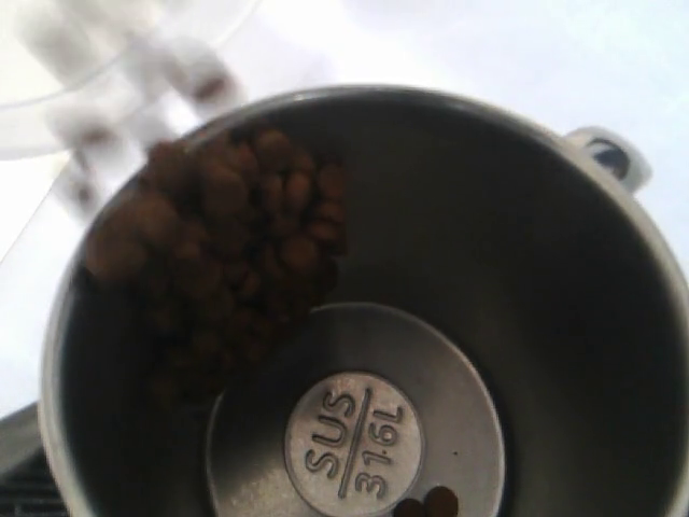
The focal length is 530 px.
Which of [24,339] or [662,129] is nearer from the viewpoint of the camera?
[662,129]

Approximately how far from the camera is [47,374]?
72mm

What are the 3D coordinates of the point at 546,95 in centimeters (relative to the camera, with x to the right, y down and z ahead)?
(13.8, -9.7, 36.2)

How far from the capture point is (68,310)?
0.08 meters

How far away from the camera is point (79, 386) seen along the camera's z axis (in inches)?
2.98

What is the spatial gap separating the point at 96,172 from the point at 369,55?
0.792 ft

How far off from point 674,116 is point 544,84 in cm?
8.4

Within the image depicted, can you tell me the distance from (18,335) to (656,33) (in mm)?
548

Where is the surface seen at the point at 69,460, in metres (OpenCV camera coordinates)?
(-0.036, 0.029, 0.070)

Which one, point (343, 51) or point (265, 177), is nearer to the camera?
point (265, 177)

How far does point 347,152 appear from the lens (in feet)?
0.33

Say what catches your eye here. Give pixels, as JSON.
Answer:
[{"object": "shiny round steel mug", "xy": [517, 270]}, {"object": "small brown kibble", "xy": [237, 248]}]

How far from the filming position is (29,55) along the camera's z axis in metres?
0.32

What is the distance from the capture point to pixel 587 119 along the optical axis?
35.9cm

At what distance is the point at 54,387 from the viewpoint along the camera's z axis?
7.1cm

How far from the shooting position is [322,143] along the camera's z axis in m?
0.10

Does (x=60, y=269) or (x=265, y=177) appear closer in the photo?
(x=265, y=177)

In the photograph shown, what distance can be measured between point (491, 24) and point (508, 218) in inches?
12.13
